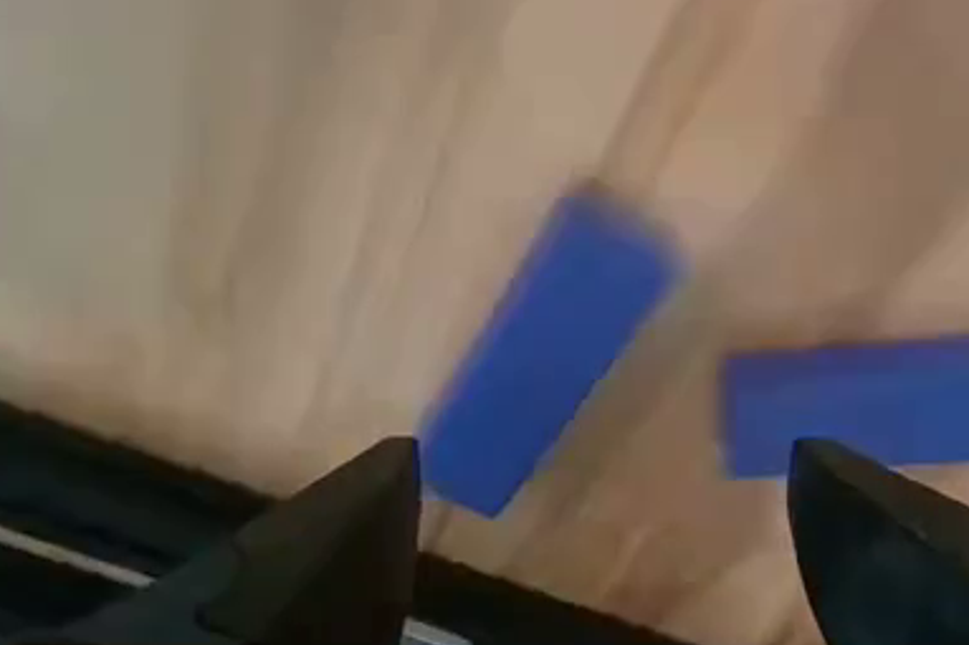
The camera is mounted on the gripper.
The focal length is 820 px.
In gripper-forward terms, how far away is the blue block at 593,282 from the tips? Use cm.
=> 6.2
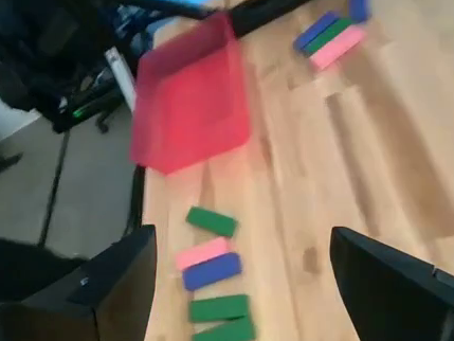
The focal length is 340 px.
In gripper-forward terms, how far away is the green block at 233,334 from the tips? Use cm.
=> 19.7
